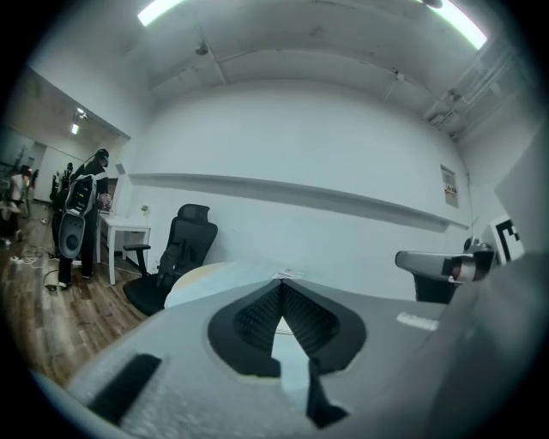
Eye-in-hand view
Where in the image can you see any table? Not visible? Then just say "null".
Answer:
(206,279)
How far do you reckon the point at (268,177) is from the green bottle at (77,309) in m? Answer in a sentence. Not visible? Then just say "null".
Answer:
null
